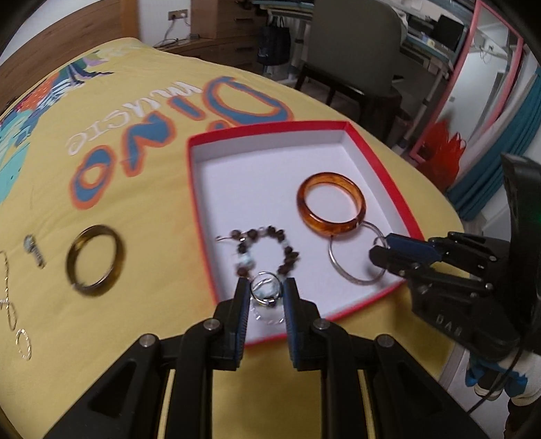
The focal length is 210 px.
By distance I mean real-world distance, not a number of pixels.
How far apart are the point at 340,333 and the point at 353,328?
10.8 cm

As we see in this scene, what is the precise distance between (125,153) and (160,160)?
0.208 feet

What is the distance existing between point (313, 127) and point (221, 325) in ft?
0.795

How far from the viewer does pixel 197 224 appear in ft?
0.522

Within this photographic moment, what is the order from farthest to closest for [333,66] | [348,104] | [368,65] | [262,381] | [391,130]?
[348,104], [391,130], [333,66], [368,65], [262,381]

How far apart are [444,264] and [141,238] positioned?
1.155ft

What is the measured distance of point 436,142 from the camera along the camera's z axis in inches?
43.37

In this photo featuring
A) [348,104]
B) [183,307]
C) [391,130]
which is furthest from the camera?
[348,104]

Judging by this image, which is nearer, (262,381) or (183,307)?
(262,381)

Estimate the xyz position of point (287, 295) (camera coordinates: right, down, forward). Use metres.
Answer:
(0.008, 0.038, 0.102)

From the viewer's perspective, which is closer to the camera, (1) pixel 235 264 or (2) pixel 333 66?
(1) pixel 235 264

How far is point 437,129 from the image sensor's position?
3.391ft

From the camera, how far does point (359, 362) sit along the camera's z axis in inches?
2.42

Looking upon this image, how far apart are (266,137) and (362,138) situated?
120 millimetres

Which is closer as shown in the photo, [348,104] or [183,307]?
[183,307]

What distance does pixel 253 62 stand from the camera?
4.649 feet

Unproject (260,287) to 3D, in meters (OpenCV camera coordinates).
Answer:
(-0.009, 0.058, 0.173)

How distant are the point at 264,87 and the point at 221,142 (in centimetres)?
24.5

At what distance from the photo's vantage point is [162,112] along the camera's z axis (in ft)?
0.932

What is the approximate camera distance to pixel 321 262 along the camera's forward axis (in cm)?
19.2

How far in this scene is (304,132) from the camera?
0.249 meters

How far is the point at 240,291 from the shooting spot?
10.3 cm

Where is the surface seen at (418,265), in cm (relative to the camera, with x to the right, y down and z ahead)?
(10.7, 3.2, 12.3)
